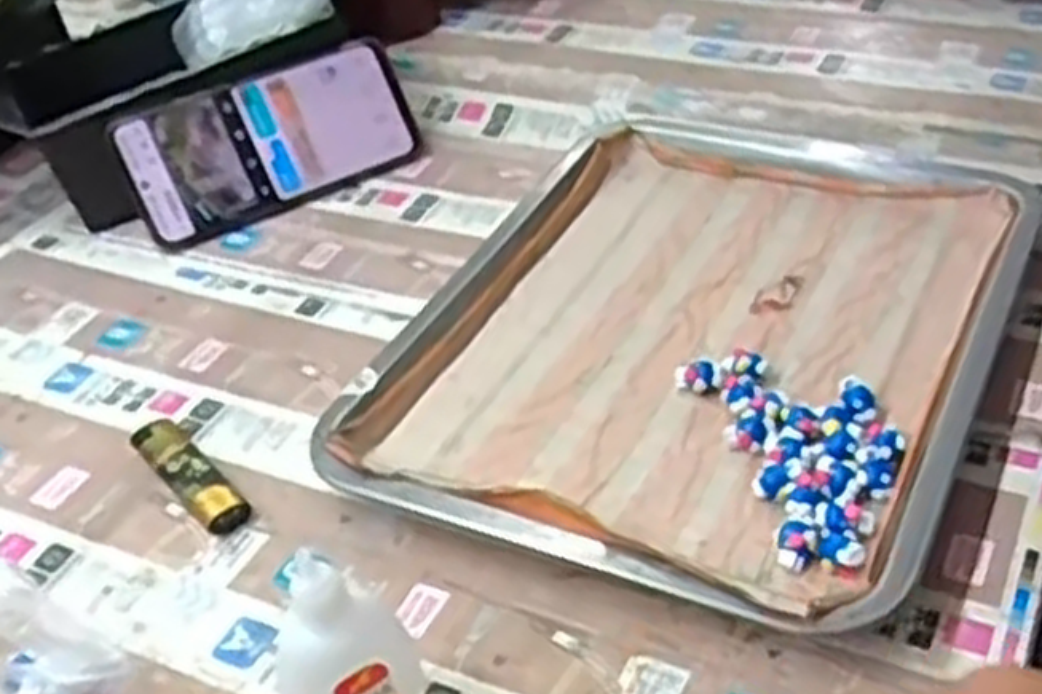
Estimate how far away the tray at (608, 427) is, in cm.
57.6
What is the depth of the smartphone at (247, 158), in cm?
70.7
